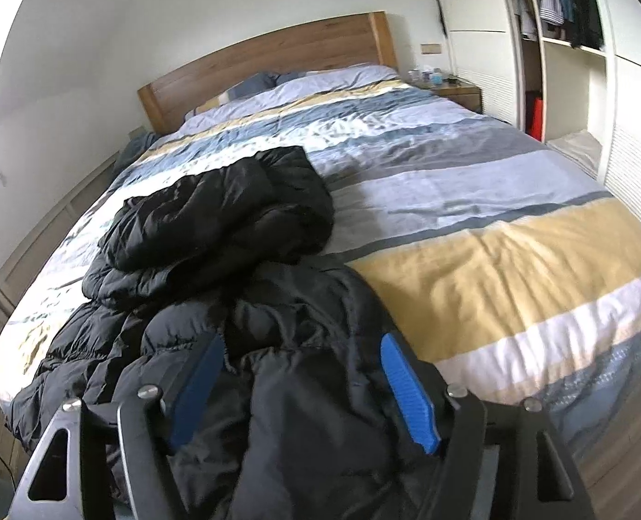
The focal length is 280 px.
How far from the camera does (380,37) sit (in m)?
1.465

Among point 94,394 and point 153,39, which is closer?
point 94,394

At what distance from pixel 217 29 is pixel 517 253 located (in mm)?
2109

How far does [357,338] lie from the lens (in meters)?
0.237

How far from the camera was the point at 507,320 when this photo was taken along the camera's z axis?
0.886ft

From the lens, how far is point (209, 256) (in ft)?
1.101

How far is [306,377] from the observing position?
0.682ft

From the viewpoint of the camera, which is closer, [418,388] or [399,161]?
[418,388]

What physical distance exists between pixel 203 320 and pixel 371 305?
0.562 feet

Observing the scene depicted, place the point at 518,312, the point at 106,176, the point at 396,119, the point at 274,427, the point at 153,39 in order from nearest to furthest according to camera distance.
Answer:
the point at 274,427 → the point at 518,312 → the point at 396,119 → the point at 153,39 → the point at 106,176

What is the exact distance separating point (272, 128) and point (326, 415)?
1.114m

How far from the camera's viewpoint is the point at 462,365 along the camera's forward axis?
250 millimetres

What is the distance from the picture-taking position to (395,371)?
0.097 metres

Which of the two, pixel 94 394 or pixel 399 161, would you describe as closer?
pixel 94 394

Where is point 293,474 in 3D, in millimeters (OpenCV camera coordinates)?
(-14, 135, 141)

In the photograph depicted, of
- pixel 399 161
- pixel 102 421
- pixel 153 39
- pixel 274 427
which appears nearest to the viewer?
pixel 102 421

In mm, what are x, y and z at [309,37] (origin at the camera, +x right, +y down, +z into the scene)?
(-41, -1490, 1475)

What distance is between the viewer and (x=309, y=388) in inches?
7.85

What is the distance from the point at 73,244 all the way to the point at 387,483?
1.169 meters

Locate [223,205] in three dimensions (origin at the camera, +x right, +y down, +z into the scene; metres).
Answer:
(-0.129, -0.074, 0.358)

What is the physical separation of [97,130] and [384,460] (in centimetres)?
254.0

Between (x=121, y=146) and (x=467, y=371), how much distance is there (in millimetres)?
2616

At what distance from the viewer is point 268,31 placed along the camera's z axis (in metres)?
1.426
